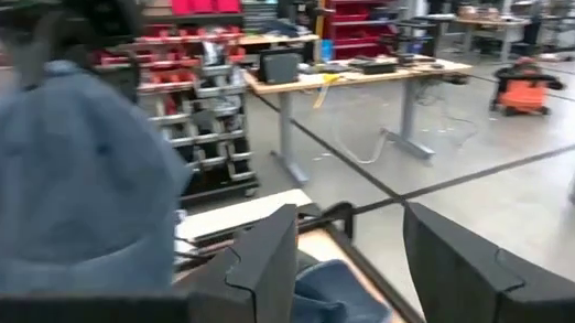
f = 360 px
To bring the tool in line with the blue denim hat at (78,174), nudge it left.
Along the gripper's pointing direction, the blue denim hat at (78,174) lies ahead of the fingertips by 7 in.
